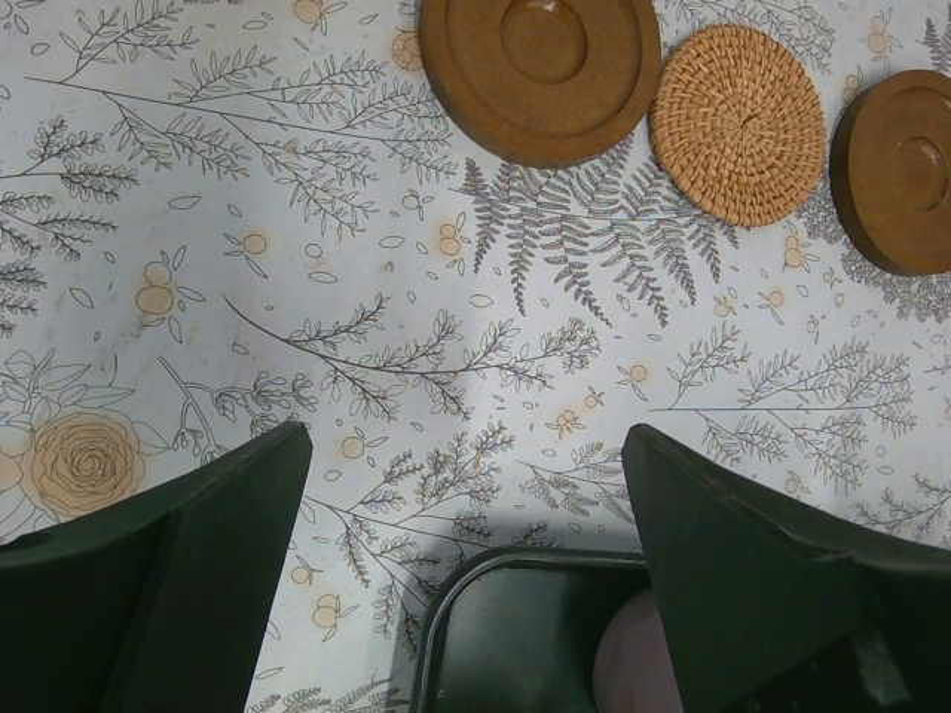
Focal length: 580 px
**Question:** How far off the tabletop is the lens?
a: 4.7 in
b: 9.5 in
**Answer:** b: 9.5 in

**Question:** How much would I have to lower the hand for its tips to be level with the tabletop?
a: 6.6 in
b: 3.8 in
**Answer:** b: 3.8 in

